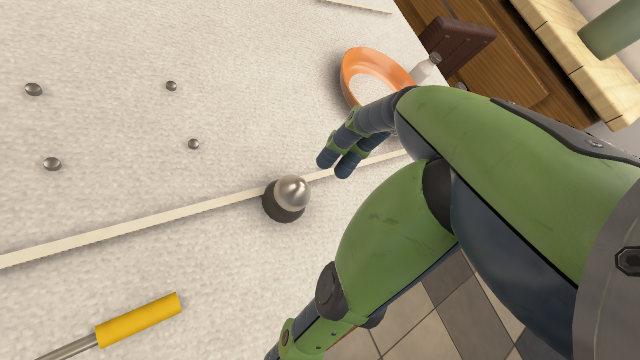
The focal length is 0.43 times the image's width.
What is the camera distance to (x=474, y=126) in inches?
2.97

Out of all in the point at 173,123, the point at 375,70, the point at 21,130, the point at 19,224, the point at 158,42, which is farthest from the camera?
the point at 375,70

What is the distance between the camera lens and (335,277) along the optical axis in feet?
0.345

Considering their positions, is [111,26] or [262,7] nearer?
[111,26]

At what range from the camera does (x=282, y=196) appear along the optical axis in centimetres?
32.0

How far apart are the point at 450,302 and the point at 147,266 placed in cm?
160.1

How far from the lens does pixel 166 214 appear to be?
285mm

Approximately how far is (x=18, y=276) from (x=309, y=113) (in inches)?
14.33

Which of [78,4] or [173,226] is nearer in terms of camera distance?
[173,226]

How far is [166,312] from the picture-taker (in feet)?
0.823

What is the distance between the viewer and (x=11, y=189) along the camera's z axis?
24.2 cm

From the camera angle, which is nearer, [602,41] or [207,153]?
[207,153]

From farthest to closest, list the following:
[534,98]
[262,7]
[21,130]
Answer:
[534,98]
[262,7]
[21,130]

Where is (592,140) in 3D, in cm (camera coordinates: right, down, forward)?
(5.9, -0.8, 6.2)

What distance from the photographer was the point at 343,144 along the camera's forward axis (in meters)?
0.197

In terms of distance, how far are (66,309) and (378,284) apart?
26.7 centimetres

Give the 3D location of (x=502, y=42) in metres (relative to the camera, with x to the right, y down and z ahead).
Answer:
(0.735, -0.554, 1.160)

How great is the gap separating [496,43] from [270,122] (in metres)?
1.201

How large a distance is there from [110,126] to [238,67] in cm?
19.2

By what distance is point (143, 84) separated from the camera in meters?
0.341

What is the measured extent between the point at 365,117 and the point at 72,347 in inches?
10.75

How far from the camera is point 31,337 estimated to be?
21.2 cm

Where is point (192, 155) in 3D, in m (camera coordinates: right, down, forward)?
(-0.147, -0.028, 0.332)
